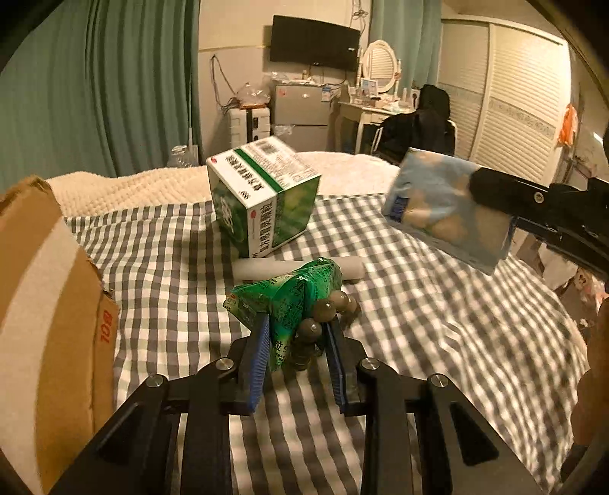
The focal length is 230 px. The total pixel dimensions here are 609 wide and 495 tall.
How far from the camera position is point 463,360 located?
0.152m

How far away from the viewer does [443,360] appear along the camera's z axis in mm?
154

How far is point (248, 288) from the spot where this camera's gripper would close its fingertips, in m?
0.033

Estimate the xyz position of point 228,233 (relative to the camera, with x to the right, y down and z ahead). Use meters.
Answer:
(-0.071, -0.029, 0.241)

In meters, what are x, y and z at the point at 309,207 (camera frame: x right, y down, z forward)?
(0.014, -0.052, 0.225)

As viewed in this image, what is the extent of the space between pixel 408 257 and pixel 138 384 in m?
0.285

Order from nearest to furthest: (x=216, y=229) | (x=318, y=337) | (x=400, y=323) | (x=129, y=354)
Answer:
(x=318, y=337) → (x=129, y=354) → (x=400, y=323) → (x=216, y=229)

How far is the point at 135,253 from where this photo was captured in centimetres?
22.1

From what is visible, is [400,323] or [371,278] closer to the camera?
[400,323]

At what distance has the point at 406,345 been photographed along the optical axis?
0.584ft

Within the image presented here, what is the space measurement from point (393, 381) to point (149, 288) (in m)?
0.210

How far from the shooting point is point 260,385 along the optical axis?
3.10 inches

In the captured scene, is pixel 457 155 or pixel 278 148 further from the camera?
pixel 457 155

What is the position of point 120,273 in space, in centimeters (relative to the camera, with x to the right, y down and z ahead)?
(-18.0, 1.3, 19.3)

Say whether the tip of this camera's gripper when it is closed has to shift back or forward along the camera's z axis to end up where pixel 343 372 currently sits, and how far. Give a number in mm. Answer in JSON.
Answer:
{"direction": "back", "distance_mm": 55}

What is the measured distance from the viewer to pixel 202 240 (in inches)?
9.74

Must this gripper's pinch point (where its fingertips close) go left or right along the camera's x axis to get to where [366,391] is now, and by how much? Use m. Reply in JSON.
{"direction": "right", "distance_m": 0.025}

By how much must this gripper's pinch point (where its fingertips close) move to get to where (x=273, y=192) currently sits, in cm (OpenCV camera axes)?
(-1.7, -8.8, 4.6)

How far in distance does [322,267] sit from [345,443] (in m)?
0.126

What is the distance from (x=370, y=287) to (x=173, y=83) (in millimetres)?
2019

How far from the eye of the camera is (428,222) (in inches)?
4.24

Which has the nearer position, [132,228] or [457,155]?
[132,228]

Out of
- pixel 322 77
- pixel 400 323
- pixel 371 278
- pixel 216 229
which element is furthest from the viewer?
pixel 322 77

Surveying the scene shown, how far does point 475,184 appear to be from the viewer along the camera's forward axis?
86 mm

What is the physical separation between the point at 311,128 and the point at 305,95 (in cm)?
24.9

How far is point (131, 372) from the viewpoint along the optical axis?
0.460 feet

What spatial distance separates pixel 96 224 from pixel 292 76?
1.848m
